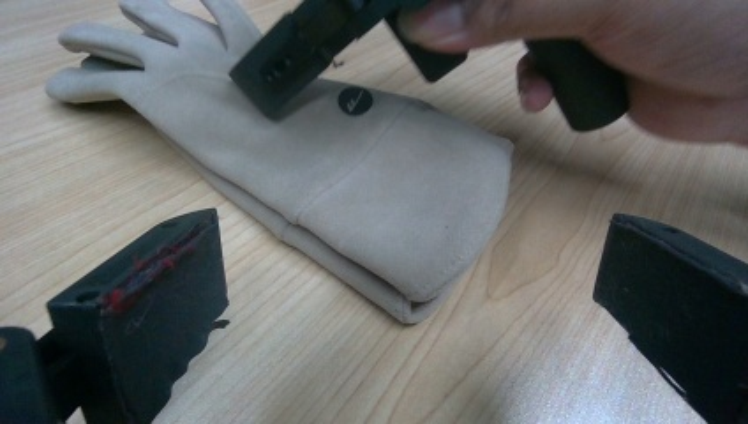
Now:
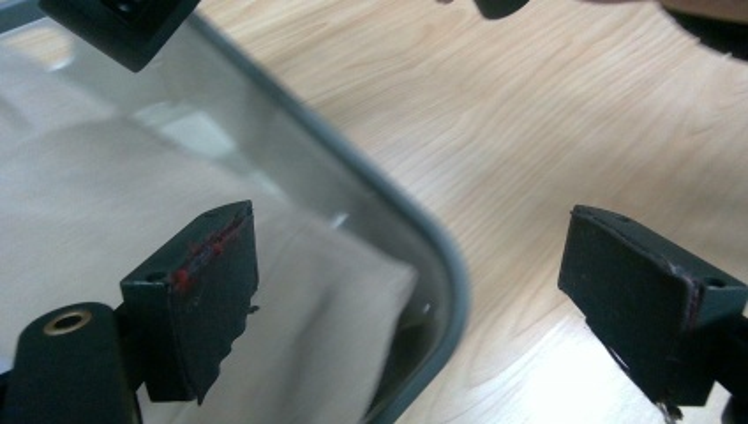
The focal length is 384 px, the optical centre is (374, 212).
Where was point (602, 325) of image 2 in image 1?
on the gripper
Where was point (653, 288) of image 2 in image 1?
on the gripper
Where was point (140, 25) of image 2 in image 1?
moved
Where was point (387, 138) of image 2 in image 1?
[100, 197]
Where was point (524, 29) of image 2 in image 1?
[367, 44]
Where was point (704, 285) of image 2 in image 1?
on the gripper
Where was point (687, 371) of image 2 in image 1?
on the gripper
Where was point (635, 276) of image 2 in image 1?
on the gripper
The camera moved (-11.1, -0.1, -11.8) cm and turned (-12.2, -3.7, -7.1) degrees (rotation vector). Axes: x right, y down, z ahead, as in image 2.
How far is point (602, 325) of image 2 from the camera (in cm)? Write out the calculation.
In image 1: it moves with the camera, so can't triangulate
Depth ≈ 8.6 cm
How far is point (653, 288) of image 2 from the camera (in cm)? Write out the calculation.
In image 1: it moves with the camera, so can't triangulate
Depth ≈ 7.2 cm
